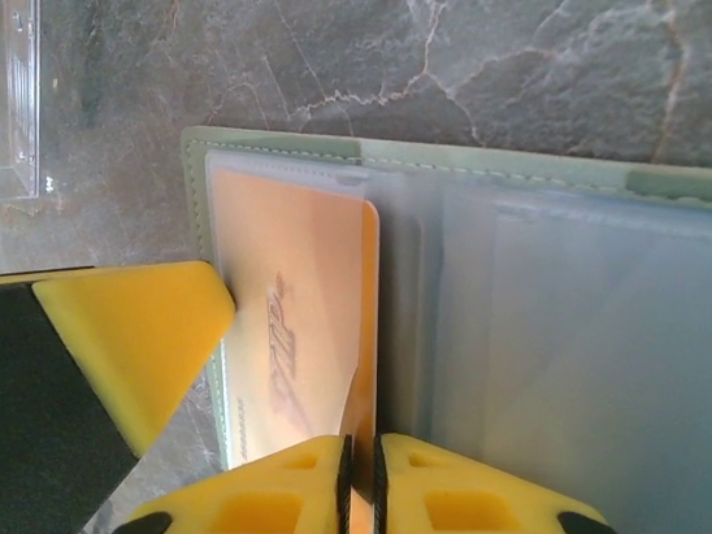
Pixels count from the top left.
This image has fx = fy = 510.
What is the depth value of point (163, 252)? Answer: about 15.7cm
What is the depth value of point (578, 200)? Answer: about 6.5cm
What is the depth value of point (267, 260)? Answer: about 11.2cm
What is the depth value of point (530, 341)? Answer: about 7.2cm
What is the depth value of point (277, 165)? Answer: about 10.4cm
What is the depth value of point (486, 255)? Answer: about 7.4cm
